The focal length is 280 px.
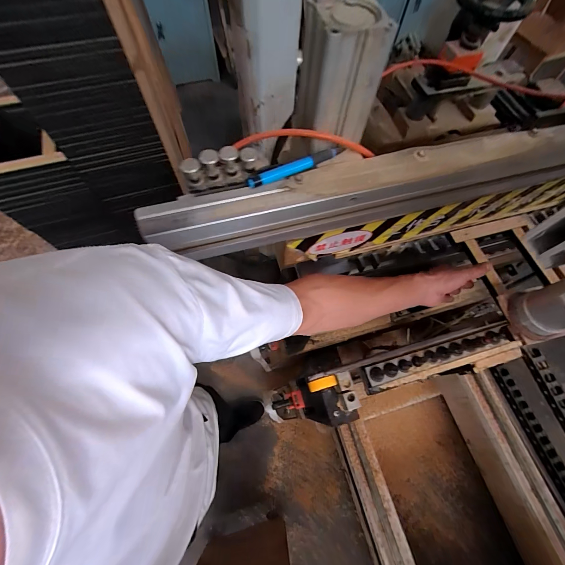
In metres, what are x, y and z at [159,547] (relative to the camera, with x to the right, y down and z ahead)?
(-0.132, 0.284, 0.298)

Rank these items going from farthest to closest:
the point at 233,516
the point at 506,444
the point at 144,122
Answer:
the point at 233,516
the point at 506,444
the point at 144,122

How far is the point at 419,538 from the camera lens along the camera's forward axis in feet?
4.098

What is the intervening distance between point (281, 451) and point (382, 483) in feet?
1.591

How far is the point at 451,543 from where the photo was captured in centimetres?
125.6

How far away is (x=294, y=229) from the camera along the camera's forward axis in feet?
1.206

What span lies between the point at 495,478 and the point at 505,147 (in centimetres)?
143.0

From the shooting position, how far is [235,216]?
1.027 feet

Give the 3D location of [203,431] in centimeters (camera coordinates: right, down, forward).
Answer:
(-12.5, 23.5, 43.8)

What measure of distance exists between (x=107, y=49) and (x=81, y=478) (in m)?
0.572

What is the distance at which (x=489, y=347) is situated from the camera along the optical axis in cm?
65.1

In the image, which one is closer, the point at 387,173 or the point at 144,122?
the point at 387,173

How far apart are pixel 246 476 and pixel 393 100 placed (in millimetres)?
1569

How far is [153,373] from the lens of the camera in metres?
0.199

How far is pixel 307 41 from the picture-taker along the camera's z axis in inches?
11.57

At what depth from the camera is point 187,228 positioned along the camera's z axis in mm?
306

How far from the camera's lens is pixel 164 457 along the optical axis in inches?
9.28

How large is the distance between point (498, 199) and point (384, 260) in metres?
0.224

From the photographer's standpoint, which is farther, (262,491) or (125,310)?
(262,491)

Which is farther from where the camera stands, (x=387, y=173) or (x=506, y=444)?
(x=506, y=444)

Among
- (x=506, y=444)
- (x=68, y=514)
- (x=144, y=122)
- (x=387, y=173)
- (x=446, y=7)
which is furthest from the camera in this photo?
(x=506, y=444)

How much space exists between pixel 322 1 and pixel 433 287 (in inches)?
16.83

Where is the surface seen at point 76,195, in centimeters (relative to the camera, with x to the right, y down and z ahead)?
(-47.3, -20.0, 63.6)
